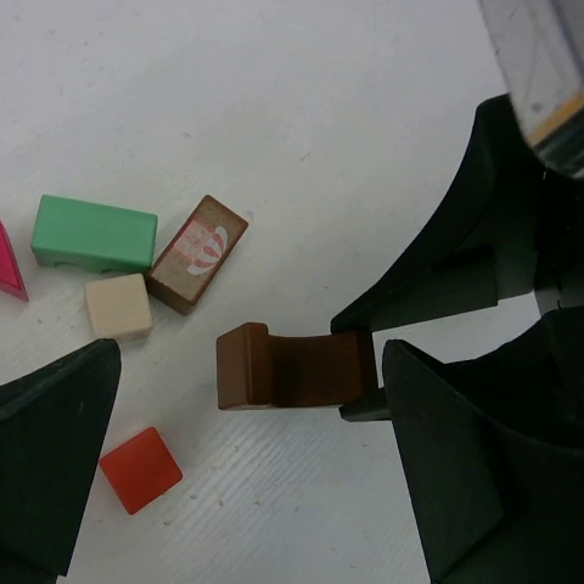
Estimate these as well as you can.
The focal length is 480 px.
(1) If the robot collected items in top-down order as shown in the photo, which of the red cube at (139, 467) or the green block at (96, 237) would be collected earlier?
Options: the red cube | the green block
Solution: the green block
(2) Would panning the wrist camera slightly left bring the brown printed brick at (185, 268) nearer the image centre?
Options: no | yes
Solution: yes
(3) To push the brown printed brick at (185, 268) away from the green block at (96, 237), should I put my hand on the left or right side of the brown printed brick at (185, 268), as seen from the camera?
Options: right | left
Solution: left
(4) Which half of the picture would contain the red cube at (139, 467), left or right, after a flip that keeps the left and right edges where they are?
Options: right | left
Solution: left
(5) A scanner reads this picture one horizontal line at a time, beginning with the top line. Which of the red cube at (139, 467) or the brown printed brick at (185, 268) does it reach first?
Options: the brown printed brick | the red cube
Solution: the brown printed brick
